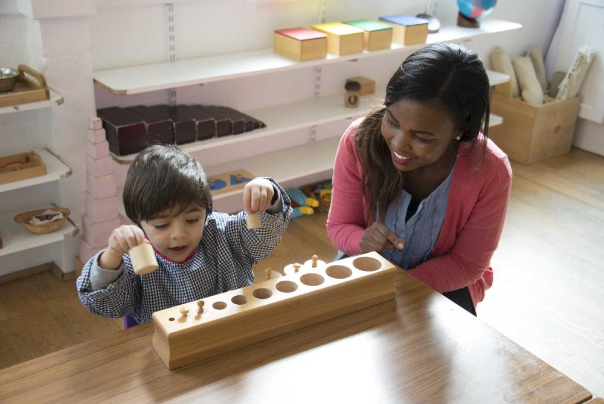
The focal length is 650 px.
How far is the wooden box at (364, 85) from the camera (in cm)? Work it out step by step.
Edge pixels: (345, 82), (375, 82)
Actual span ~ 15.0 cm
Span in pixels = 375 - 345 = 30 px
Depth = focal length * actual span / span in pixels = 650 * 15.0 / 30 = 325.0 cm
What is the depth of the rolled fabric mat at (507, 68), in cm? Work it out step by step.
Edge pixels: (496, 46), (513, 97)
Actual span ~ 32.1 cm
Span in pixels = sqrt((513 - 496)**2 + (97 - 46)**2) = 54 px
Depth = focal length * actual span / span in pixels = 650 * 32.1 / 54 = 386.4 cm
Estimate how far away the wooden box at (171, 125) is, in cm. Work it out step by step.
Edge pixels: (148, 125), (196, 125)
Actual span ~ 18.9 cm
Span in pixels = 196 - 148 = 48 px
Depth = focal length * actual span / span in pixels = 650 * 18.9 / 48 = 255.9 cm
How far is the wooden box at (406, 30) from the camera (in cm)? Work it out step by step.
Edge pixels: (379, 21), (427, 21)
Actual span ~ 23.0 cm
Span in pixels = 427 - 379 = 48 px
Depth = focal length * actual span / span in pixels = 650 * 23.0 / 48 = 311.5 cm
